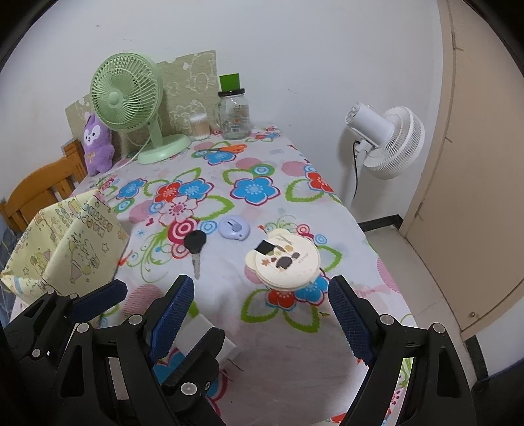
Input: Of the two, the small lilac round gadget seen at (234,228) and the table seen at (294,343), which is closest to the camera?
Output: The table.
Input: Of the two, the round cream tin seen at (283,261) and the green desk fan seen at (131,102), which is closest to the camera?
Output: The round cream tin.
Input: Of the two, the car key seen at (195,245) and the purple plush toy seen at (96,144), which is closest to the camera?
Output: The car key.
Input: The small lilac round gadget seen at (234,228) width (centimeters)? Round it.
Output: 4 cm.
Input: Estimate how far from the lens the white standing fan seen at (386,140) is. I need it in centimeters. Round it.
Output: 52 cm.
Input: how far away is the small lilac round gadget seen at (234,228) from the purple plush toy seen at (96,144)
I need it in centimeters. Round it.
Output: 58 cm.
